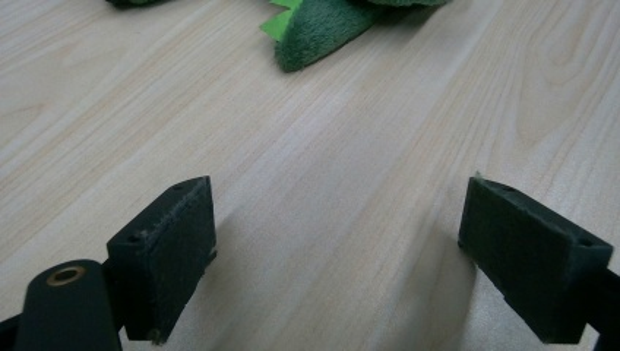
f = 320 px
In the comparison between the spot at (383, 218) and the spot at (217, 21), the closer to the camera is the spot at (383, 218).
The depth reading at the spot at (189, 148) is 120 mm.
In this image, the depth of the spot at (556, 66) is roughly 141 mm.
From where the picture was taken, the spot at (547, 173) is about 116 mm away.
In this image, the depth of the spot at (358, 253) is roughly 102 mm.
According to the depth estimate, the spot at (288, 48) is 132 mm from the camera.
